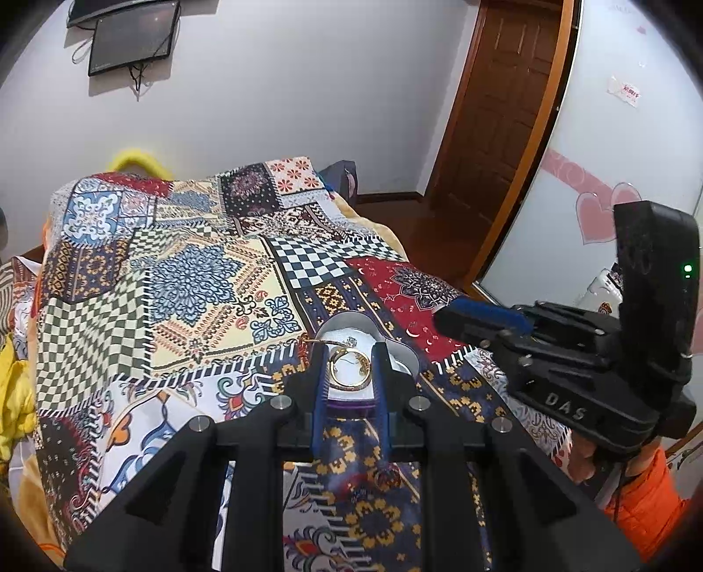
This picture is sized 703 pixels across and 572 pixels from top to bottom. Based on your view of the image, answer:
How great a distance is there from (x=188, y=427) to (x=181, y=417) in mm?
164

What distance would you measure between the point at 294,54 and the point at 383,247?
120.7 centimetres

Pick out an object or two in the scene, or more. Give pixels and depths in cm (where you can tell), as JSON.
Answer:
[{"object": "red-and-gold beaded bracelet", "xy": [304, 348]}, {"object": "patchwork bedspread", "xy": [198, 282], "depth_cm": 28.2}, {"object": "gold ring", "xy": [349, 372]}]

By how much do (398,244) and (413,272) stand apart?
0.725ft

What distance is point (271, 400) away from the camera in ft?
0.260

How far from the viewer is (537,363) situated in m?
0.094

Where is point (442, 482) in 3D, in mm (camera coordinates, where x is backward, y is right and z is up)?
(-46, 20, -45)

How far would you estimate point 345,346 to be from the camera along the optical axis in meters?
0.236

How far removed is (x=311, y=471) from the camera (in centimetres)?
17.0

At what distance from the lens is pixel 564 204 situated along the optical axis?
80.5cm

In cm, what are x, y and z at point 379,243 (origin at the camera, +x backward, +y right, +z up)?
(-52.6, 5.3, 7.9)

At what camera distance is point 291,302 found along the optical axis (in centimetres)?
30.1

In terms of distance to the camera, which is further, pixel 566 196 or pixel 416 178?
pixel 416 178

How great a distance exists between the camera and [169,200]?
50.5 cm

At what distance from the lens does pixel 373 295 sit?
1.071ft

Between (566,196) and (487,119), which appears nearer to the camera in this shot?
(566,196)

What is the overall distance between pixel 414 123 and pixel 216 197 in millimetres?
1637

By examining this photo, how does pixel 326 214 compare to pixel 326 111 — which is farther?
pixel 326 111
